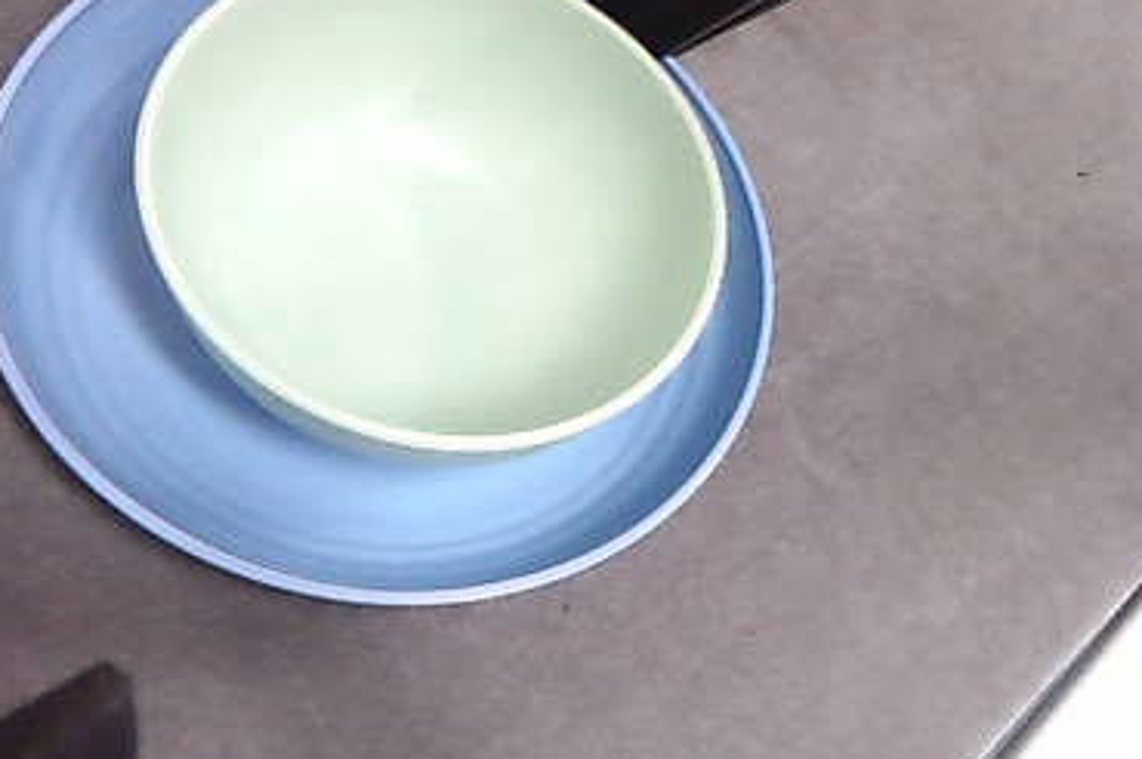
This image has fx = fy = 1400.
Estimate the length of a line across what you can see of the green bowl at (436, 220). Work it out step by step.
Actual size ≈ 14.7 cm
Opposite edges: (140, 200), (723, 200)
Size in the image = 723 − 140 = 583 px
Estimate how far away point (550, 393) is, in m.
0.370
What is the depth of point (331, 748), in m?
0.329
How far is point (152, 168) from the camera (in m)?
0.333
